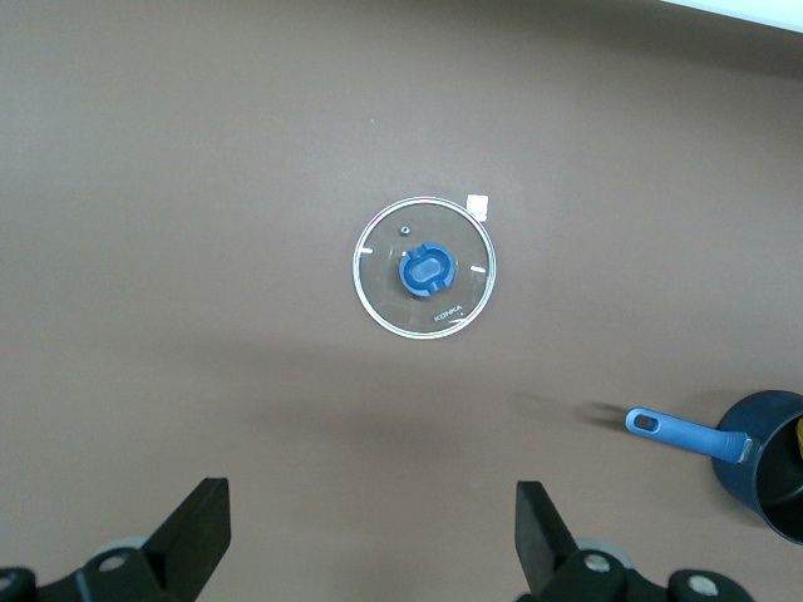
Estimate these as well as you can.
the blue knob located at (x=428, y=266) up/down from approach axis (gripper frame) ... 73 mm up
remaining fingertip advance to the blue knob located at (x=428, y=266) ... 381 mm
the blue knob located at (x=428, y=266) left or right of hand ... right
